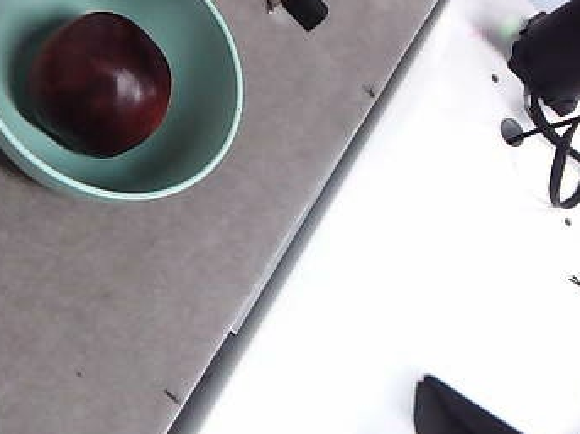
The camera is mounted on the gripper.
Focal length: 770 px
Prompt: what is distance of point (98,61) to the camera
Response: The distance between the lens and point (98,61) is 30.8 cm.

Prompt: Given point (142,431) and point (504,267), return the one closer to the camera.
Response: Of point (142,431) and point (504,267), the one in front from the camera's view is point (142,431).

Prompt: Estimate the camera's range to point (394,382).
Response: The camera is separated from point (394,382) by 42.2 cm.

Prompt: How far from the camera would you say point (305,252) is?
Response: The camera's distance to point (305,252) comes out to 41.2 cm.

